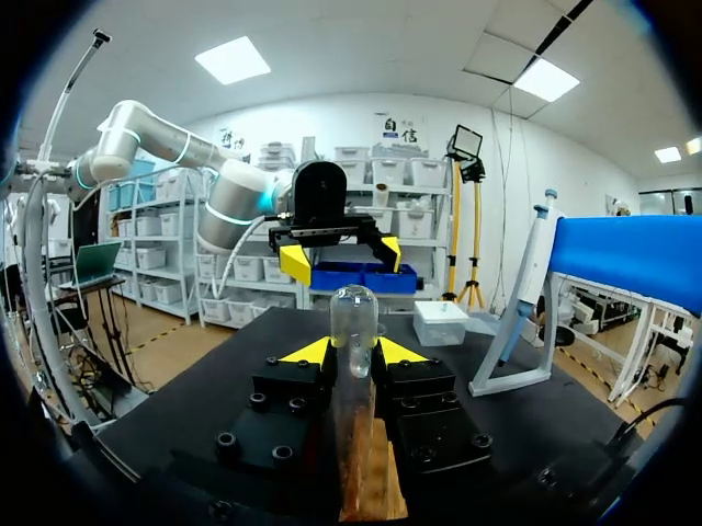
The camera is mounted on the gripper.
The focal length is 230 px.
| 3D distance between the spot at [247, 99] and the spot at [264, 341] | 2.918 metres |
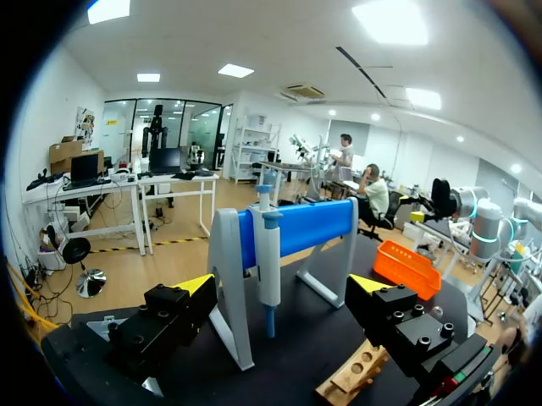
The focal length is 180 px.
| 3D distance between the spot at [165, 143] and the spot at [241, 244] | 3.000 metres |
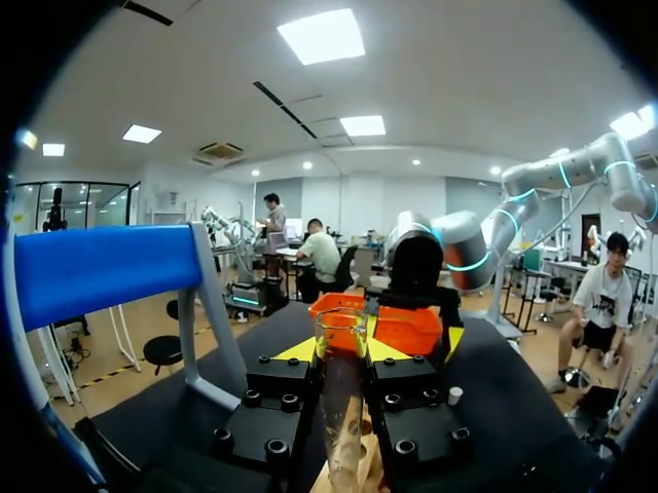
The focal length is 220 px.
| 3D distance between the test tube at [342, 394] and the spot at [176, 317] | 1.472 metres |
